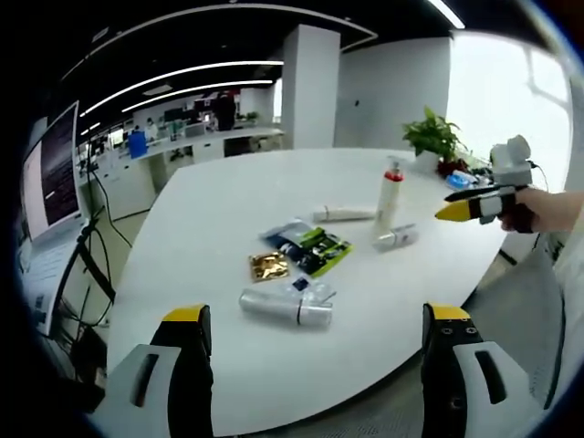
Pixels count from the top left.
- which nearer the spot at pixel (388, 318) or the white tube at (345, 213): the spot at pixel (388, 318)
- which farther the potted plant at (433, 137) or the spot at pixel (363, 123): the spot at pixel (363, 123)
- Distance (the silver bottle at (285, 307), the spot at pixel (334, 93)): 3.123 m
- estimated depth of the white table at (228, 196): 0.550 m
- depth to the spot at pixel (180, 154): 3.759 m
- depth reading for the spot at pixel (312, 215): 0.466 m
